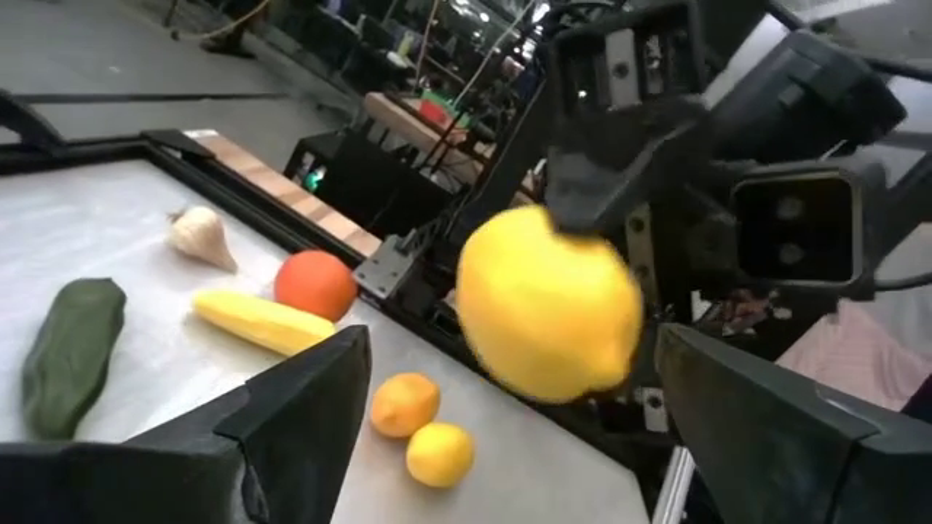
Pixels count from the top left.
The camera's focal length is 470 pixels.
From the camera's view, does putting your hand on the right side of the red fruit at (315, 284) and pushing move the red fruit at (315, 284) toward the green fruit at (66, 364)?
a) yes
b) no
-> a
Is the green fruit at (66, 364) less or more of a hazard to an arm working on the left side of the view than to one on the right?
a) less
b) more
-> b
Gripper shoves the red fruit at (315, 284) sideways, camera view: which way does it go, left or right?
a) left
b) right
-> a
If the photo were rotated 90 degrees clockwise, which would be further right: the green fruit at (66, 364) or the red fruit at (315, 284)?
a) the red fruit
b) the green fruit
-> a
